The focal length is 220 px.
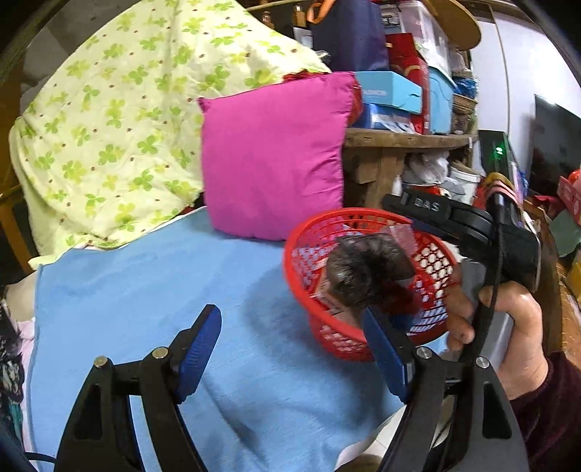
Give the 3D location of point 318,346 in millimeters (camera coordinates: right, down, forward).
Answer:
(40, 136, 290)

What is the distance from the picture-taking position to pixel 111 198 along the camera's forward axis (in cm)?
69.2

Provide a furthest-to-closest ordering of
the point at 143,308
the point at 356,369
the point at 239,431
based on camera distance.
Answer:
the point at 143,308 > the point at 356,369 > the point at 239,431

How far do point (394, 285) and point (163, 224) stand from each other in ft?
2.675

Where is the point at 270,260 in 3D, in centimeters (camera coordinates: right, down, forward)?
(-4.0, 2.3, 46.6)

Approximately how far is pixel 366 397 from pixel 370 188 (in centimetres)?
62.5

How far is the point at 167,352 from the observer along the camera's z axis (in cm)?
7.4

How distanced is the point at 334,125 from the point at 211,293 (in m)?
0.417

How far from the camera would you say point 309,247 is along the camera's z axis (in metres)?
0.348

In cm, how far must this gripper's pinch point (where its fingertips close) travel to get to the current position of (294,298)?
24.3

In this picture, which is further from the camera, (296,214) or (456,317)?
(296,214)

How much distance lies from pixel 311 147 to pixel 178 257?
0.403 m

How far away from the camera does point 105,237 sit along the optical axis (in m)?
0.653

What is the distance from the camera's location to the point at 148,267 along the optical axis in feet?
1.595

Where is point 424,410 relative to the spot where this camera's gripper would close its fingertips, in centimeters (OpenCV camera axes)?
(4.2, 1.5, -8.5)

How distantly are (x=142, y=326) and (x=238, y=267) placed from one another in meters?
0.232

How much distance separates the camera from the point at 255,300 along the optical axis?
0.373m

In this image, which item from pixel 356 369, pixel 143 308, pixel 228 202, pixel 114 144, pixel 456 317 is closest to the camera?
pixel 456 317

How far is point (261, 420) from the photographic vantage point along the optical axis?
205 millimetres

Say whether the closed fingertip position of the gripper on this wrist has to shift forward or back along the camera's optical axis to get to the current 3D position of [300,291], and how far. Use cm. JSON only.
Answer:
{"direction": "forward", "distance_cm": 9.0}

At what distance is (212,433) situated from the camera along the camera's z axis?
0.618 ft

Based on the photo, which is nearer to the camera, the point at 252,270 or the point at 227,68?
the point at 252,270

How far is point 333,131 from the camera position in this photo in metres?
0.413

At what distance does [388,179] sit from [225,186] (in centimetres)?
51.9

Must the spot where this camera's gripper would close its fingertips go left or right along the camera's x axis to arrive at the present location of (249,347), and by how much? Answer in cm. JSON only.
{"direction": "left", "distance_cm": 5.8}

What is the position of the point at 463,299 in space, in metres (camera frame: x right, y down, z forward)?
(0.166, 0.048, 0.162)

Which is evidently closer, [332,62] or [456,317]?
[456,317]
